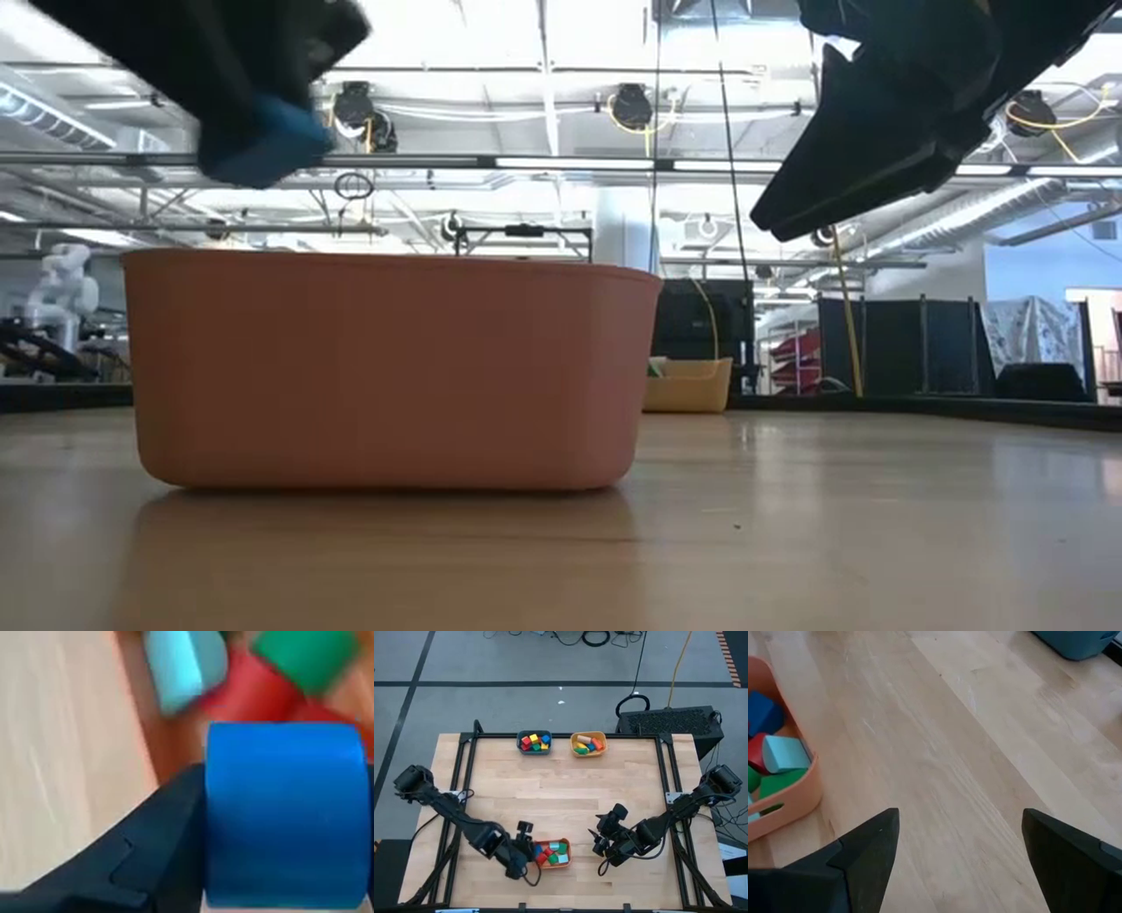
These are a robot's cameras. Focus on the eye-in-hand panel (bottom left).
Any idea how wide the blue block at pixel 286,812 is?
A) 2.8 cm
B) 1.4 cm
A
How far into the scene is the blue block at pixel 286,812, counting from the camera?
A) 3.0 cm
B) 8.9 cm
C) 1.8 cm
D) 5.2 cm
B
